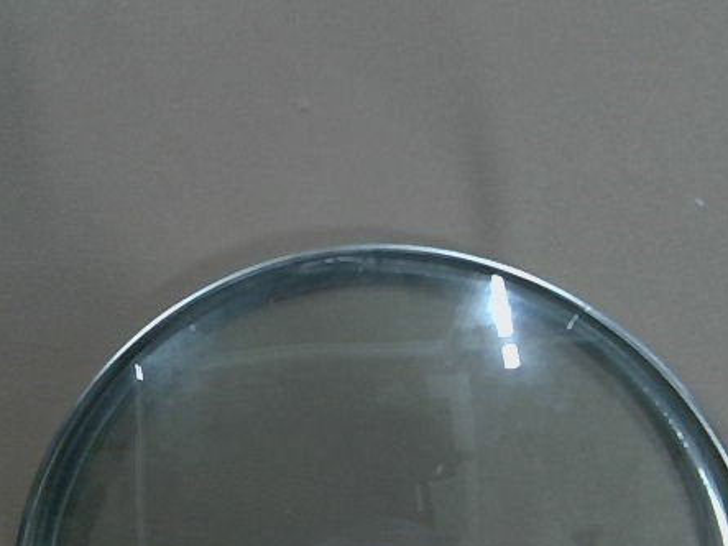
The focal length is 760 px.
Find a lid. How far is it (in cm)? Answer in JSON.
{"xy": [385, 403], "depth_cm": 18.0}
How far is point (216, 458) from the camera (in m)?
0.182
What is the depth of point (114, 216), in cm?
18.9
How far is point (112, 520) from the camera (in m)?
0.183
